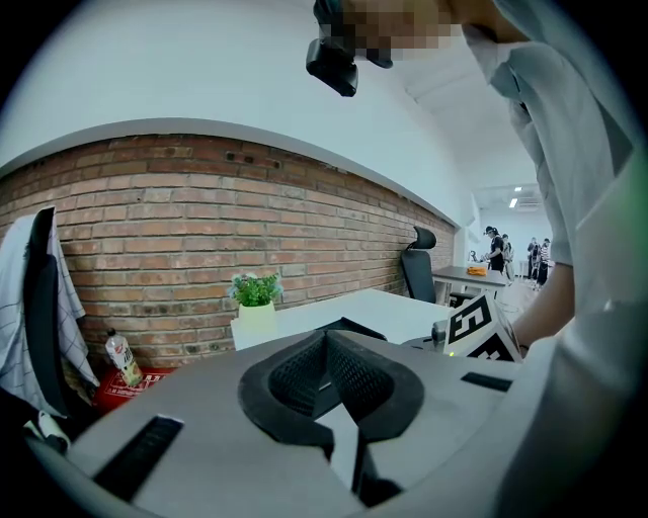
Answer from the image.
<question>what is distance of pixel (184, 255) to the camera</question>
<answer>roughly 44.5 cm</answer>
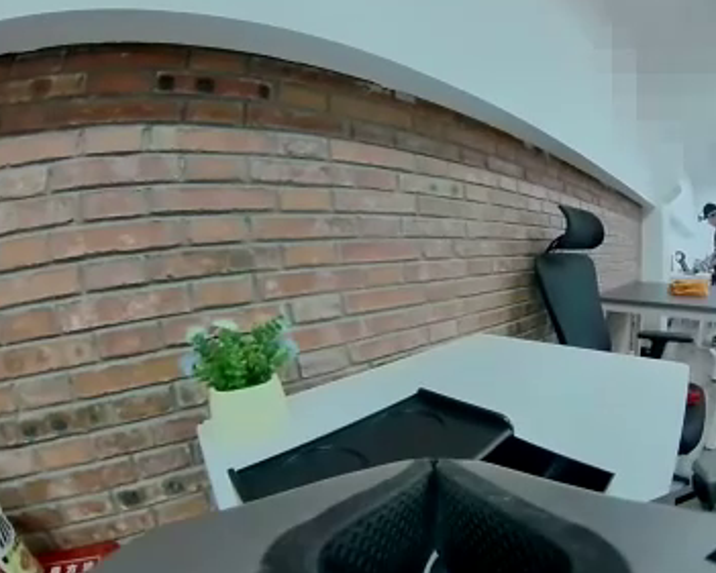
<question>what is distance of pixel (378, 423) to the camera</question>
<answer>roughly 32.5 cm</answer>
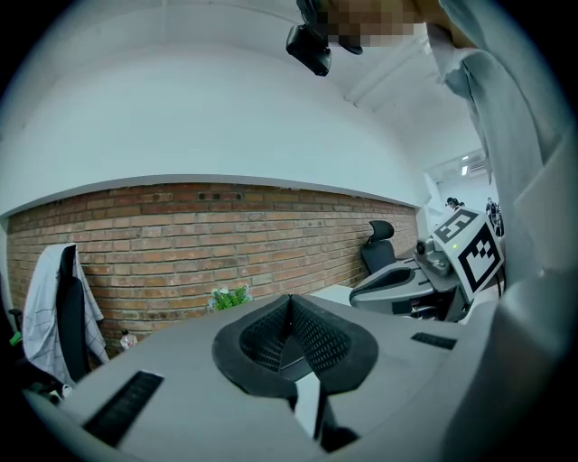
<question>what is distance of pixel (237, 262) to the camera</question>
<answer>roughly 68.6 cm</answer>
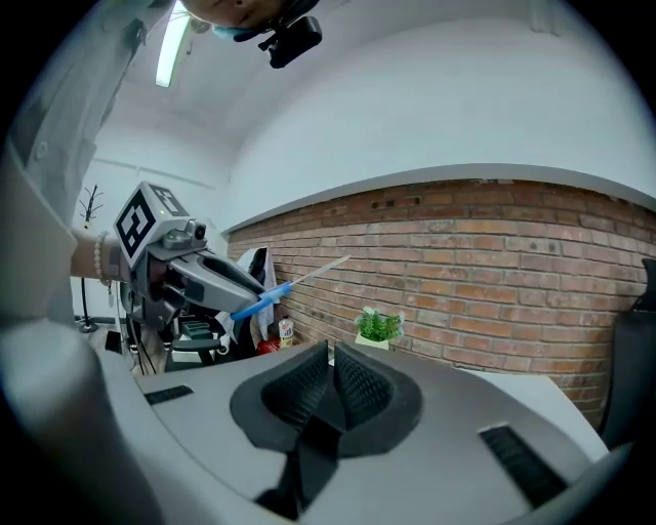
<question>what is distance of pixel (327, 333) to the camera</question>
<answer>roughly 81.0 cm</answer>
